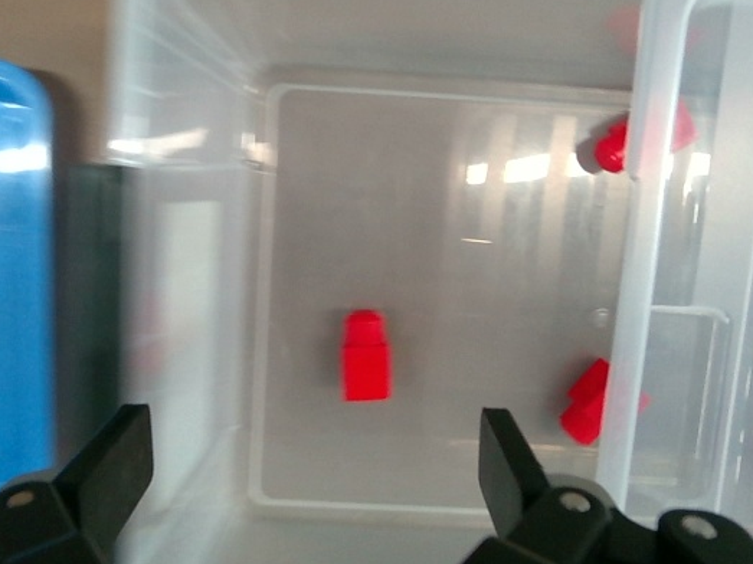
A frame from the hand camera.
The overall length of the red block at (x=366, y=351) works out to 61 mm.
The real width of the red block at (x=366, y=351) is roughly 31 mm.
